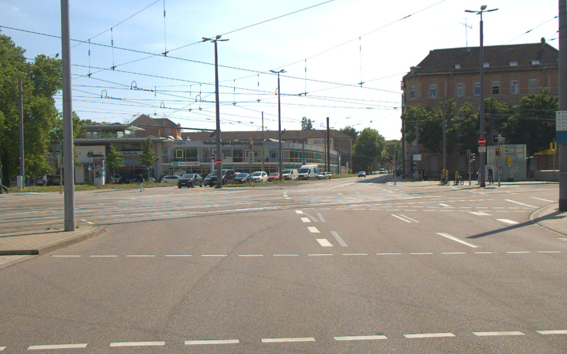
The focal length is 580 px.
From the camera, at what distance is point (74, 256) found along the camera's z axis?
10730 millimetres

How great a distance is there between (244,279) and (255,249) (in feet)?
11.6

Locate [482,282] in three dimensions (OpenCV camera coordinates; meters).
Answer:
(2.88, 1.46, 8.48)

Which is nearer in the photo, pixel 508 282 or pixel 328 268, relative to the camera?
pixel 508 282

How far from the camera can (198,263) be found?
10.1 m

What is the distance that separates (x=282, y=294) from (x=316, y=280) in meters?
1.00

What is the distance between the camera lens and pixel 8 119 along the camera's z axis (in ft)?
220

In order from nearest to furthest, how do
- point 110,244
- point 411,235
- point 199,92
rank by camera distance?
point 110,244 → point 411,235 → point 199,92

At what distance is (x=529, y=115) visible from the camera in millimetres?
77819

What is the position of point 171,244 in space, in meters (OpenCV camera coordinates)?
(-2.49, 1.43, 12.81)

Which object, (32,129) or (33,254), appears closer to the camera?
(33,254)

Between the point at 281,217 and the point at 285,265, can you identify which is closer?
the point at 285,265

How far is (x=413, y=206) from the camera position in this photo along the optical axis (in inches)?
999

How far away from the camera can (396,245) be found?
12951 millimetres

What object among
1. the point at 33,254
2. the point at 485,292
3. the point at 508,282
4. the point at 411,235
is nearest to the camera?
the point at 485,292

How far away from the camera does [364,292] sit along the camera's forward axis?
770 centimetres

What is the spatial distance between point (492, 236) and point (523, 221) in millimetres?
4732

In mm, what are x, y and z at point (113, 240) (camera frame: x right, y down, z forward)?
(-3973, 1409, 13459)

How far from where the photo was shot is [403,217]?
66.7ft

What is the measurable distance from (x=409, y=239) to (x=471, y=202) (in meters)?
15.5

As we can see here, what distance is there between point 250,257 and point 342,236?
14.3ft

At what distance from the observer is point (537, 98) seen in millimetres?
77909

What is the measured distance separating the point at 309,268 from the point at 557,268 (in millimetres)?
4194
